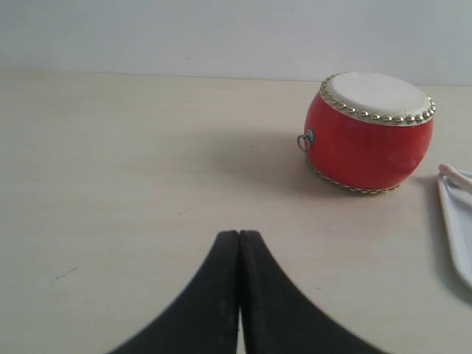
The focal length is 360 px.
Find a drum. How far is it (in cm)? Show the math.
Location: (364, 139)
Edge pixels: (308, 109), (425, 154)
Size in the image = √((425 - 308)² + (154 - 109)²) = 125 px
Physical size ≈ 13.4 cm
Depth = focal length × physical size / size in the image = 360 × 13.4 / 125 = 38.6 cm
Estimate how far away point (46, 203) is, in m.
0.374
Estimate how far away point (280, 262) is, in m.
0.332
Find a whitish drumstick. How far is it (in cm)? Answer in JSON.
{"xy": [459, 180], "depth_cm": 42.3}
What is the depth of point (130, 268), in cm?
31.7
